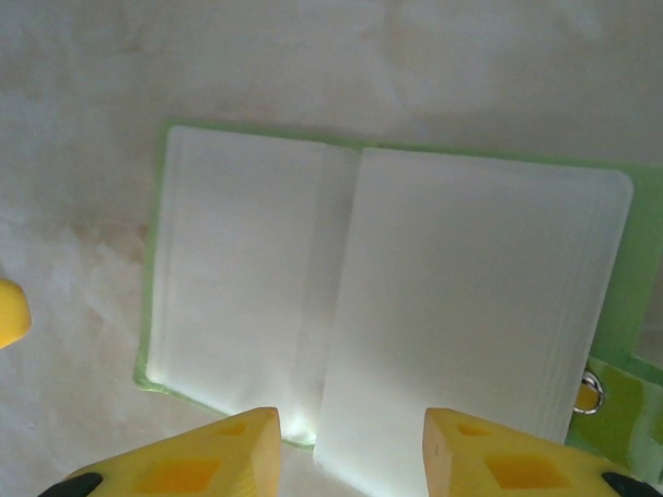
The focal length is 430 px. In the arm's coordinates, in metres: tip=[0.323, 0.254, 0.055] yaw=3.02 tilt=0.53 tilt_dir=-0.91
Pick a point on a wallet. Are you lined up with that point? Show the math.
Wallet: at (383, 286)
Spot straight below the gripper: (386, 392)
Gap right in the image ≈ -0.002 m
Gap up in the image ≈ 0.029 m
Image right, in the arm's axes = (cos(yaw), sin(yaw)) = (cos(3.02), sin(3.02)) = (-0.993, 0.121)
Image up, in the arm's axes = (-sin(yaw), cos(yaw)) = (-0.121, -0.993)
Move = gap right · image right + gap up · image up = -0.002 · (-0.993, 0.121) + 0.029 · (-0.121, -0.993) = (-0.002, -0.029) m
Target = tip + move = (0.323, 0.254) + (-0.002, -0.029) = (0.321, 0.225) m
Length of the move = √((-0.002)² + (-0.029)²) = 0.029 m
Lined up (within 0.02 m)? 0.029 ≥ 0.02, so no
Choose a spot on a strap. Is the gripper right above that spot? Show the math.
Strap: at (623, 405)
Spot straight below the gripper: (386, 392)
Gap right in the image ≈ 0.053 m
Gap up in the image ≈ 0.008 m (as if seen from straight overhead; perspective puts the point's pixel below the landing spot)
Image right, in the arm's axes = (cos(yaw), sin(yaw)) = (cos(3.02), sin(3.02)) = (-0.993, 0.121)
Image up, in the arm's axes = (-sin(yaw), cos(yaw)) = (-0.121, -0.993)
Move = gap right · image right + gap up · image up = 0.053 · (-0.993, 0.121) + 0.008 · (-0.121, -0.993) = (-0.054, -0.002) m
Target = tip + move = (0.323, 0.254) + (-0.054, -0.002) = (0.269, 0.252) m
Length of the move = √((-0.054)² + (-0.002)²) = 0.054 m
Lined up (within 0.02 m)? 0.054 ≥ 0.02, so no
